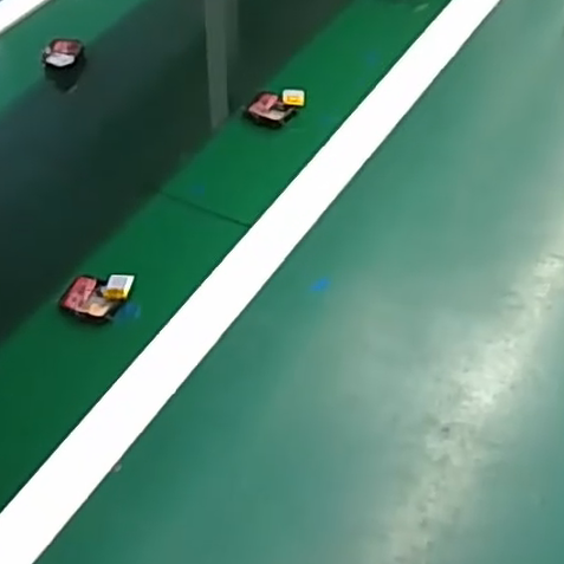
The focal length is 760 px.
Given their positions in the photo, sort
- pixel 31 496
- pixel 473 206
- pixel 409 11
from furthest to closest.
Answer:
1. pixel 409 11
2. pixel 473 206
3. pixel 31 496

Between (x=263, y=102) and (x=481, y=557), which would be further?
(x=263, y=102)

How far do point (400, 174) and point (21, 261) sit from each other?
430 mm

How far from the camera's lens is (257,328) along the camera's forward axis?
0.557 metres

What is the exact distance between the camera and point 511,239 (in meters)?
0.639

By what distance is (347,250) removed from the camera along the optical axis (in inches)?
24.30

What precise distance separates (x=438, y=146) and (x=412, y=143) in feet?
0.076

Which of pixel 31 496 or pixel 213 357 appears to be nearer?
pixel 31 496

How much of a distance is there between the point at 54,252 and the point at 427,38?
1.589ft

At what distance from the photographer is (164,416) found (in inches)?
19.91

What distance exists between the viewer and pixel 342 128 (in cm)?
71.6

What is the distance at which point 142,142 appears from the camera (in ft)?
4.098

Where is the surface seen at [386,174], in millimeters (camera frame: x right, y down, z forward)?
(89, -91, 685)

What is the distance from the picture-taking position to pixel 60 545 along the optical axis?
0.447m

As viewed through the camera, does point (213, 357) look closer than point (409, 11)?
Yes

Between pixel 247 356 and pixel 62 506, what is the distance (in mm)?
164

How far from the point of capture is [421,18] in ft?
2.769

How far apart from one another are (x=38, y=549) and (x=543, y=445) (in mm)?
330

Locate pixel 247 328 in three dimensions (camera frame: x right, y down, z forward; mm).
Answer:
(-25, 34, 555)

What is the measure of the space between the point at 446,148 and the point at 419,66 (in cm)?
11.8

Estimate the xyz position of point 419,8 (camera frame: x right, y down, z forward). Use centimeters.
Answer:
(14.3, -28.6, 86.0)

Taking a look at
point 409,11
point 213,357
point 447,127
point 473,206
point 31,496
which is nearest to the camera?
point 31,496

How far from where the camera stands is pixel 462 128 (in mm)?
733
